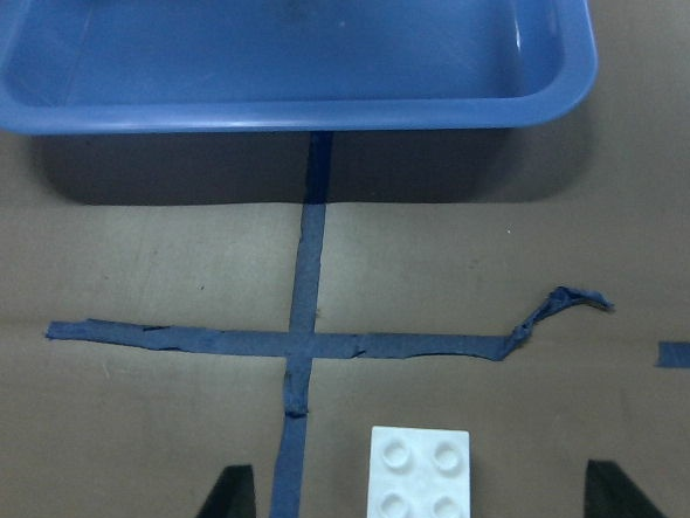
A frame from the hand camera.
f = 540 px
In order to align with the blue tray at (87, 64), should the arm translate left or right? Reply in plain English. That's left.
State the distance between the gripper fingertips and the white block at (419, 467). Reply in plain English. Close to 1.2 cm.
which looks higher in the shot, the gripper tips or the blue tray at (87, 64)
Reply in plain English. In the shot, the blue tray at (87, 64) appears higher than the gripper tips.
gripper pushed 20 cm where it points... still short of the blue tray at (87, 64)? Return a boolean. False
